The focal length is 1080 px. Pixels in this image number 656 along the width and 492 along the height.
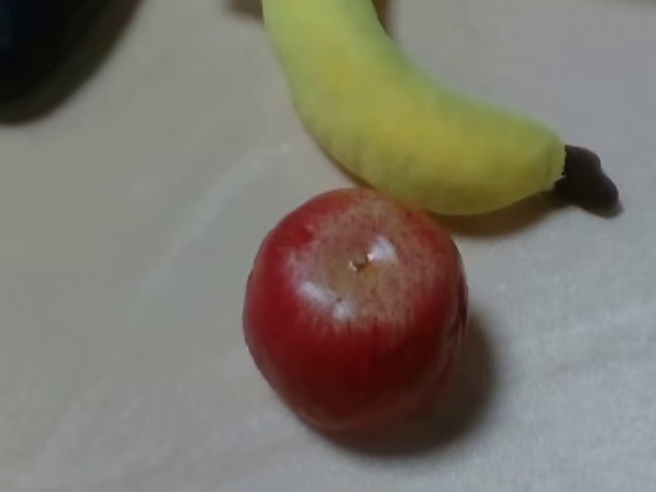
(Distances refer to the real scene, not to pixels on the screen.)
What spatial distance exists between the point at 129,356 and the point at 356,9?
157 millimetres

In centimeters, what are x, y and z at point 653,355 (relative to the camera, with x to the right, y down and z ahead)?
(11.9, 4.0, 39.6)

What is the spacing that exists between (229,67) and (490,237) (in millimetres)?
132

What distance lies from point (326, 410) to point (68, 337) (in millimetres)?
106

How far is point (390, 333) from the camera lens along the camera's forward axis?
0.32 metres

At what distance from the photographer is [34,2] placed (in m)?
0.42

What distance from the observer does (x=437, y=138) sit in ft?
1.28

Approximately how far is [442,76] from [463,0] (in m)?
0.04

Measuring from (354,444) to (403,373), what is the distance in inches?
2.19

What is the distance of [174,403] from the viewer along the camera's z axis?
37.8 cm

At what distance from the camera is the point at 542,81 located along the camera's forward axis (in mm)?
460

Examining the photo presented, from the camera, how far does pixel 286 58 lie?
42.1 centimetres

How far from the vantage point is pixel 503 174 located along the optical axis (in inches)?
15.60

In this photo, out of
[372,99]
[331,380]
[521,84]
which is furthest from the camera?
[521,84]

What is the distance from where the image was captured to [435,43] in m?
0.47

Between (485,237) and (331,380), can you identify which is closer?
(331,380)

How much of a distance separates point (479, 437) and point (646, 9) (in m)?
0.22

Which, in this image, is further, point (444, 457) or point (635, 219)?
point (635, 219)

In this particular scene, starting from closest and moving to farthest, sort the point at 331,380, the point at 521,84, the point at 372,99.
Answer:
the point at 331,380 → the point at 372,99 → the point at 521,84

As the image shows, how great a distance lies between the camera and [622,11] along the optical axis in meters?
0.48

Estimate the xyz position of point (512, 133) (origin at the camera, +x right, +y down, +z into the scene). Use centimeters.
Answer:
(6.8, -4.2, 40.0)

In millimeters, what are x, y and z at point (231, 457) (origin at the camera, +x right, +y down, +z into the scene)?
(-33, 72, 369)
